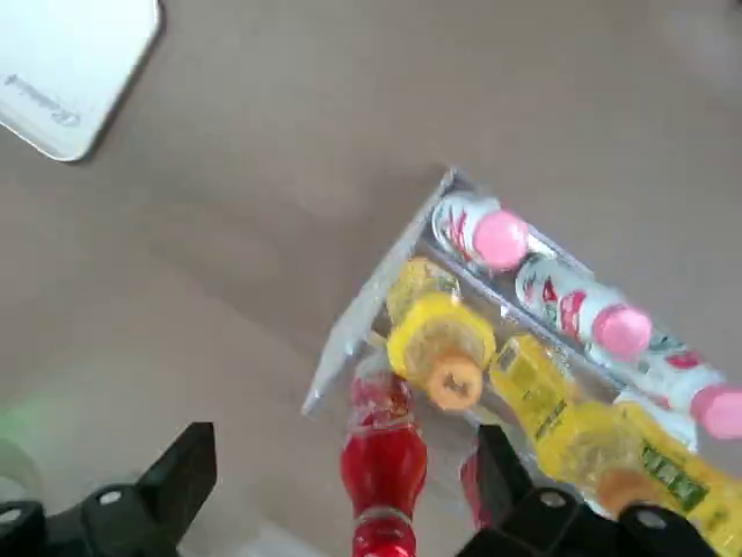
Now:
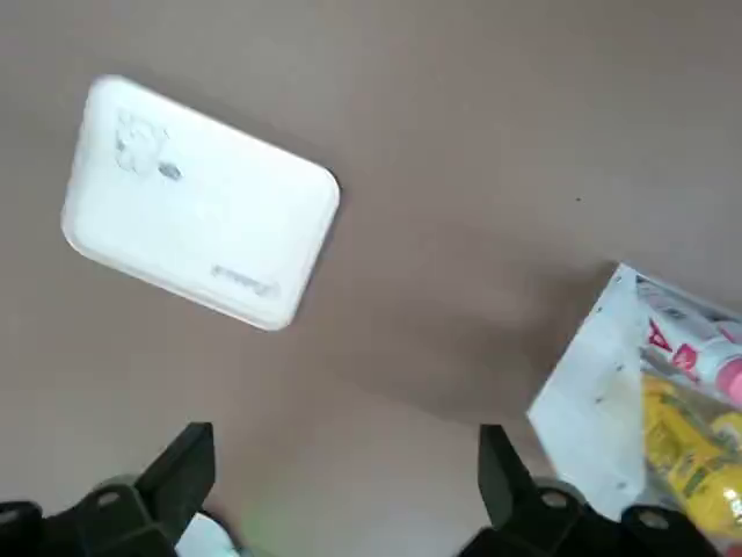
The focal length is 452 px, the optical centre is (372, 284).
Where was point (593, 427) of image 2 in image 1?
[365, 317]
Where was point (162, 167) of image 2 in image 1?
out of view
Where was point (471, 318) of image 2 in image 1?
[283, 197]
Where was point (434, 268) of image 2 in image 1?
[251, 130]
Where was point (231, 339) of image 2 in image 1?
[16, 166]
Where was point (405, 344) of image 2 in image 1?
[208, 212]
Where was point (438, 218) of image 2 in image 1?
[264, 73]
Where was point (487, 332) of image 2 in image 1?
[299, 218]
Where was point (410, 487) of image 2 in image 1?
[191, 393]
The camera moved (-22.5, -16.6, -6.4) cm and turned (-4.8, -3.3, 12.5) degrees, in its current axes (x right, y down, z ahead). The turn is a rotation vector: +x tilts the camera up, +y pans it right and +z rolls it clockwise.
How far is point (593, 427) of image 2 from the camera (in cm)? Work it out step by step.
In image 1: (365, 317)
Lens distortion: small
Corrected for the turn = (365, 317) rotated by (4.8, 3.3, -12.5) degrees = (394, 277)
Disparity in x = 394 − 593 = -199 px
Pixels from centre = 394 − 372 = 22 px
Depth = (focal length × move right − pixels from centre × move ahead) / disparity = (452 × (-22.5) − 22 × (-6.4)) / (-199) = (-10170 − (-140.8)) / (-199) = -10029.2 / (-199) = 50.4 cm
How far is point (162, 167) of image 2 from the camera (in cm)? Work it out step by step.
In image 1: out of view, so can't triangulate
Depth by eye ≈ 54.2 cm
